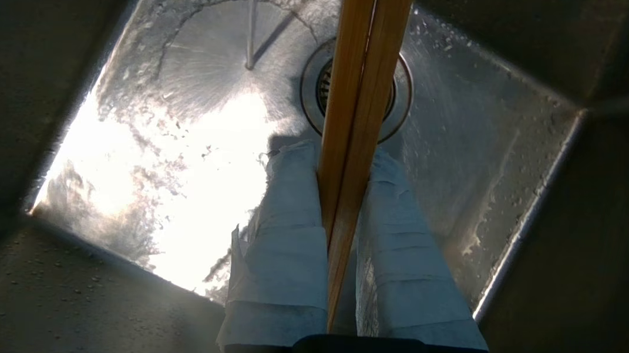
how far away is the point at (561, 200) from the camera in this shot
[a] 40.4 cm
[b] 63.2 cm
[c] 98.8 cm
=> a
the point at (29, 215) or the point at (488, 138) nearer to camera
[a] the point at (488, 138)
[b] the point at (29, 215)
=> b
distance camera the point at (155, 28)
[a] 73.6 cm
[b] 293.0 cm
[c] 146.9 cm
[d] 36.9 cm
=> d
Give me the range from the camera to the point at (194, 176).
[a] 77.8 cm
[b] 37.8 cm
[c] 18.3 cm
=> b
From the camera, how far is the point at (579, 221)?
[a] 37.2 cm
[b] 25.6 cm
=> a
Please tell me the depth of the point at (110, 271) as seen from the camera.
[a] 6.1 cm
[b] 35.4 cm
[c] 10.9 cm
[d] 19.7 cm
=> b
Give me the direct distance from the point at (579, 221) to the point at (561, 200).
[a] 7.0 cm
[b] 3.7 cm
[c] 13.2 cm
=> b
